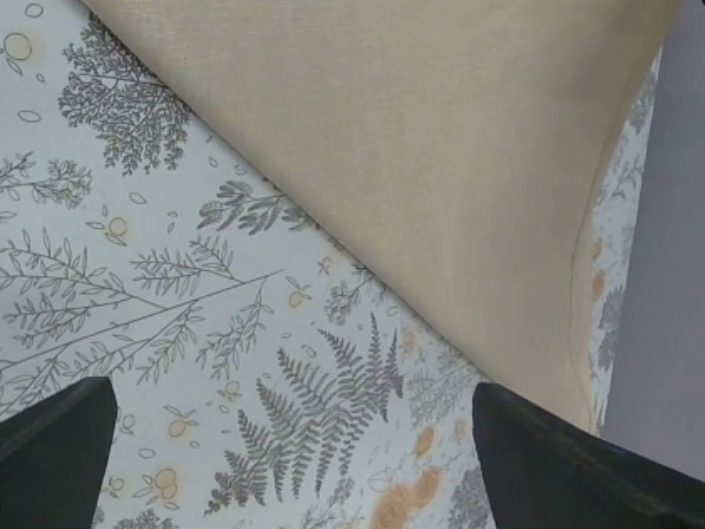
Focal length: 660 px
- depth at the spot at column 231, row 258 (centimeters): 30.0
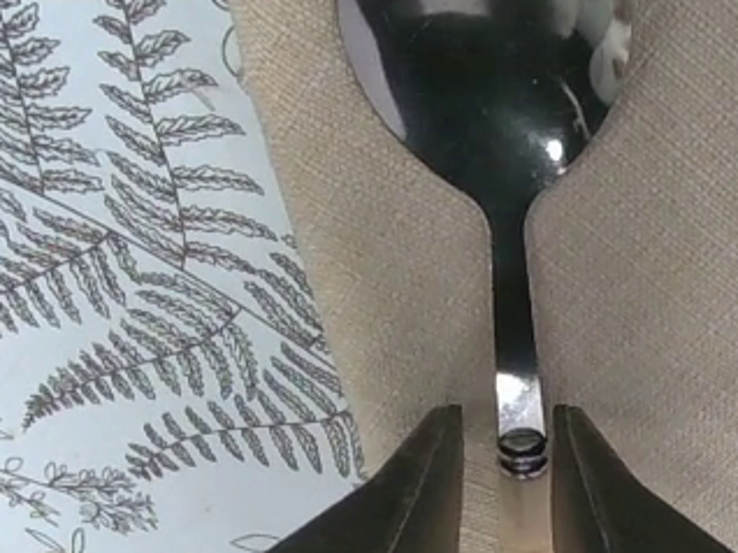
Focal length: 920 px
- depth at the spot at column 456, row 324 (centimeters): 14.6
